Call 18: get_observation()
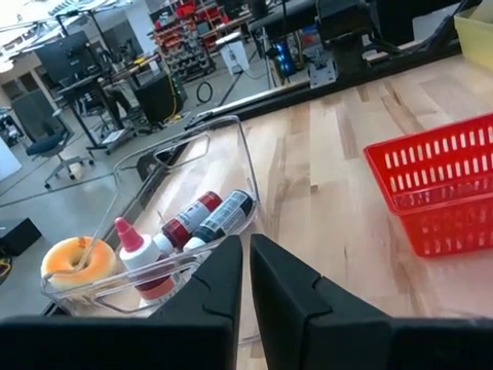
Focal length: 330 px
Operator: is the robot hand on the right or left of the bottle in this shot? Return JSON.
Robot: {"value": "right"}
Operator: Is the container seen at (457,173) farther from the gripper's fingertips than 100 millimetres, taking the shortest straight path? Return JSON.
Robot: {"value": true}
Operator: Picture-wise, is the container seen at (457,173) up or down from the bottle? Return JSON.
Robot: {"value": "up"}
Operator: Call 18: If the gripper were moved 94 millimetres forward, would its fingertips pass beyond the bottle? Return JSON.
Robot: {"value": false}
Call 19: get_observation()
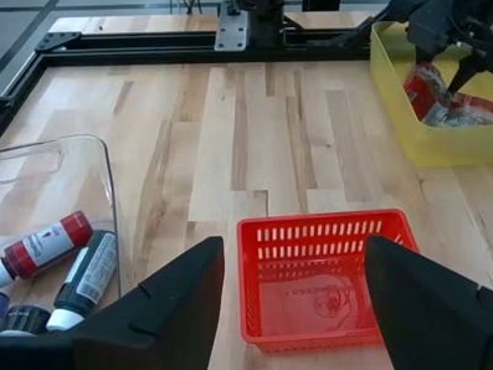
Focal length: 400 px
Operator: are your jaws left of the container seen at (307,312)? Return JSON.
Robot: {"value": true}
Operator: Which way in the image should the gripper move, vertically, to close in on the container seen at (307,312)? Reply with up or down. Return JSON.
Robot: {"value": "down"}
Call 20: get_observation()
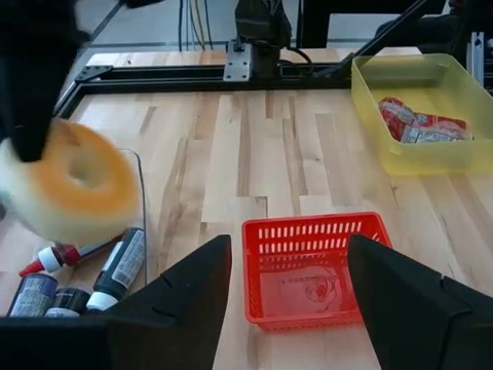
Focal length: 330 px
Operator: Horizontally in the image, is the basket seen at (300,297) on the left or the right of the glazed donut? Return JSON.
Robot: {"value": "right"}
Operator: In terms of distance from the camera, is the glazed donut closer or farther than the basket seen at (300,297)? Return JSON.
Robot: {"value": "closer"}
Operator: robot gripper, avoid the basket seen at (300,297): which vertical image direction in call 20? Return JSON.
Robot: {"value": "up"}
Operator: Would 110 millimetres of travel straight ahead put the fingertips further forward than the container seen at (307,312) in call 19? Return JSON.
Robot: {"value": false}
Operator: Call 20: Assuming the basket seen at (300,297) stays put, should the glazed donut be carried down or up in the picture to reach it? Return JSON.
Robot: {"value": "down"}
